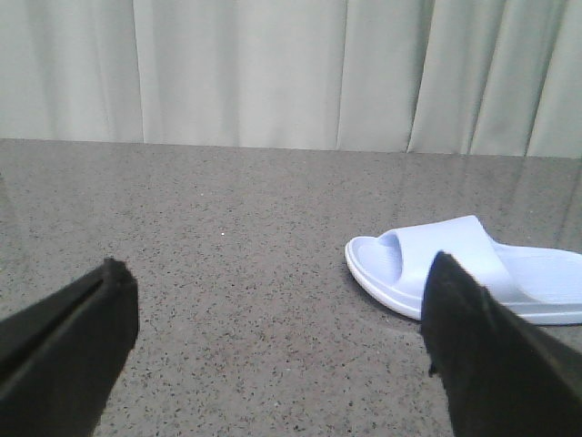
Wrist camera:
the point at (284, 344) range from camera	34.8 cm
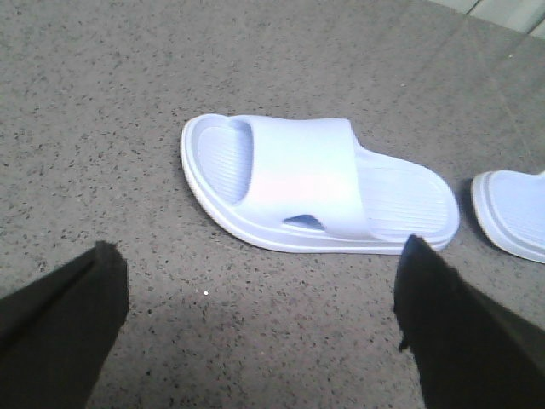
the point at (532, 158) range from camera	49.4 cm
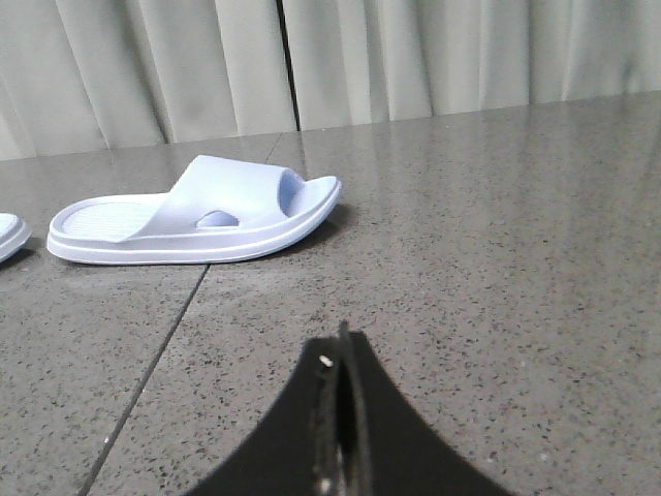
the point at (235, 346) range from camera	28.0 cm
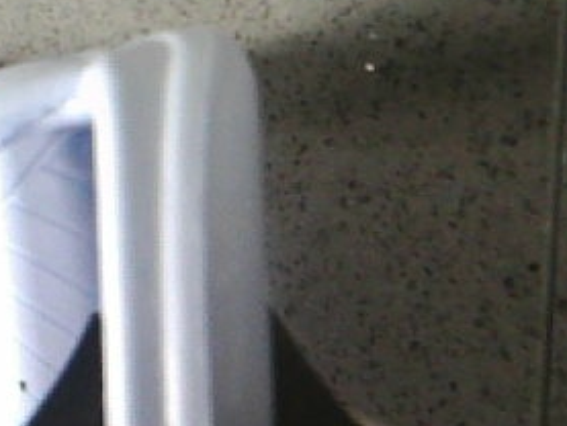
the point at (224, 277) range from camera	9.3 cm
